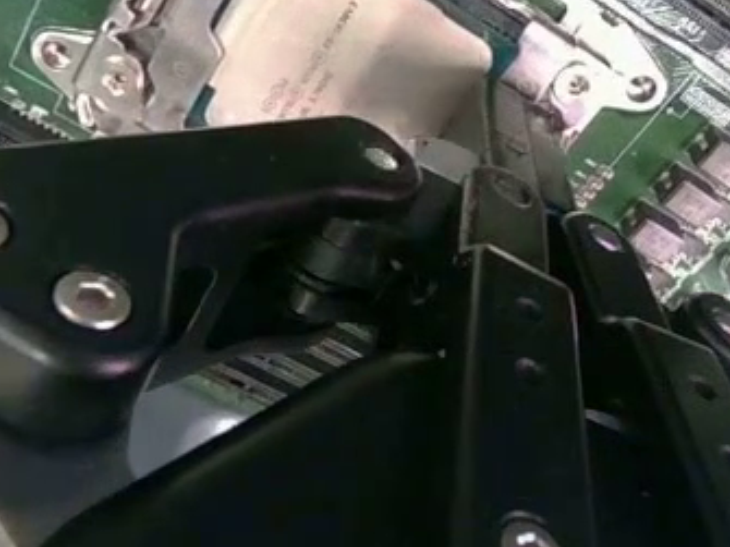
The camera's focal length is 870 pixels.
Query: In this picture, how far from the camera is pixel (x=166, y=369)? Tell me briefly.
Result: About 10 cm from the camera.
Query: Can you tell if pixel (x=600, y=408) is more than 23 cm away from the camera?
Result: No
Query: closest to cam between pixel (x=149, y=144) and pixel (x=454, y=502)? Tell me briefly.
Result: Going with pixel (x=454, y=502).
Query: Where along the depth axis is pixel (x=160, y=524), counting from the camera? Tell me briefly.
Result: 6 cm.
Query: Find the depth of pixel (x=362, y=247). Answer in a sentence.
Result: It's about 11 cm away.
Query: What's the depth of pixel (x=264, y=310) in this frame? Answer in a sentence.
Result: It's 11 cm away.
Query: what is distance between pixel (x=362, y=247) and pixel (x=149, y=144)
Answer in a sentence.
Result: The distance is about 3 cm.
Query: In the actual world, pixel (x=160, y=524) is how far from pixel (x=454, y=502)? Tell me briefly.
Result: Estimated: 2 cm.
